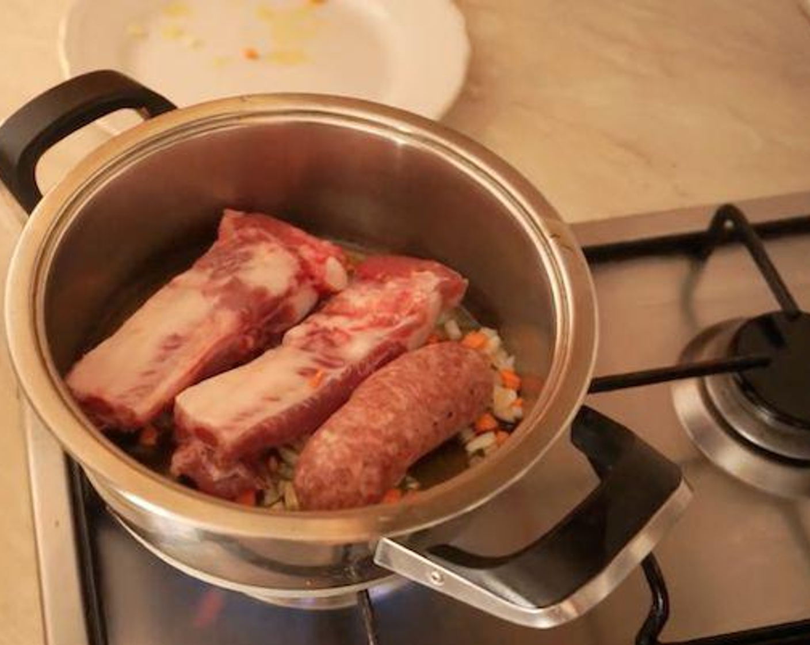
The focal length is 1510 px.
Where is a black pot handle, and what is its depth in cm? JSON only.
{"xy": [569, 543], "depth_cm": 51.0}
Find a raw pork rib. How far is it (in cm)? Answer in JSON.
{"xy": [311, 367], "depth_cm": 60.1}
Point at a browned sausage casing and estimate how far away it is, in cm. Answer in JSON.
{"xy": [392, 425], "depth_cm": 56.4}
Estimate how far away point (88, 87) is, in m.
0.601
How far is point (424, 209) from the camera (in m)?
0.652
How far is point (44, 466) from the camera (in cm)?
58.9
